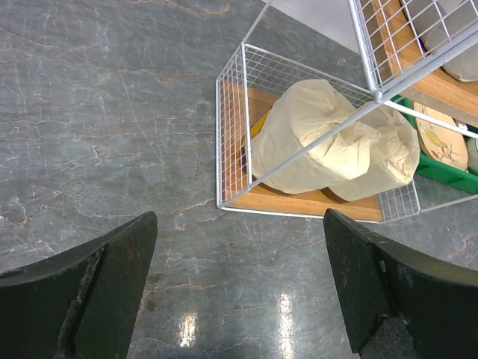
### Tool tip moves 300 millimetres along its heading. Still short of the wooden tier @ (x=261, y=198) afterwards? Return a boolean.
False

### Is the wooden tier @ (x=261, y=198) rightward of where the gripper currently is? Return a boolean.
True

